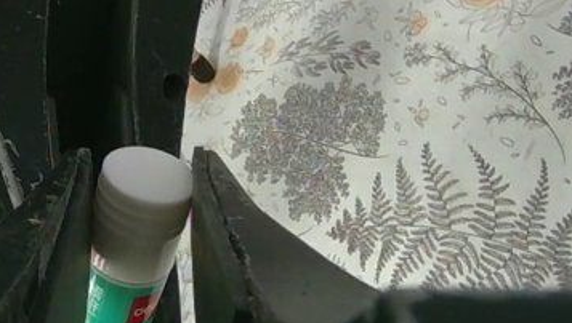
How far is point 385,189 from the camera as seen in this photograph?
456 mm

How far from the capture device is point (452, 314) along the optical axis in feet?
0.119

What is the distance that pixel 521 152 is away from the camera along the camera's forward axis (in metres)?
0.400

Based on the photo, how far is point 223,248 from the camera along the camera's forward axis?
0.094m

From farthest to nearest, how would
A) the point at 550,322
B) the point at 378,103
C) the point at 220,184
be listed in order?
the point at 378,103, the point at 220,184, the point at 550,322

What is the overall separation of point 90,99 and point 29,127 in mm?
38

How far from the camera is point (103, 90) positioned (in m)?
0.189

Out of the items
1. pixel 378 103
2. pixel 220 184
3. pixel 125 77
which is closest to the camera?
pixel 220 184

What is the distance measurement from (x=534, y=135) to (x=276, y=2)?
0.877 ft

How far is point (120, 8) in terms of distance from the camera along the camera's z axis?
18.4cm

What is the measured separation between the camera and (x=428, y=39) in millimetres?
466

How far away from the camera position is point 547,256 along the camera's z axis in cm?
37.7

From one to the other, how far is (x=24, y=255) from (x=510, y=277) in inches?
13.22

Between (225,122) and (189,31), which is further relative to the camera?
(225,122)

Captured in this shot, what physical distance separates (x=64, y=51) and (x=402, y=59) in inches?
12.73

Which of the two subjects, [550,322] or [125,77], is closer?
[550,322]

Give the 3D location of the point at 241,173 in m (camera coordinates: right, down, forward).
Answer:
(-0.038, 0.009, 0.561)

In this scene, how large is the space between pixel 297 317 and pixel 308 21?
1.657 feet

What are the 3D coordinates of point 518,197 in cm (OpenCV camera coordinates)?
(11.7, 1.7, 39.6)

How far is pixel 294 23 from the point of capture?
567mm

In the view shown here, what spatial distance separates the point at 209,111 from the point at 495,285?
11.88 inches

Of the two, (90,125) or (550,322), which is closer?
(550,322)

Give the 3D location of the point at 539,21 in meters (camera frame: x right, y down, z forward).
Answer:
(0.138, -0.080, 0.415)
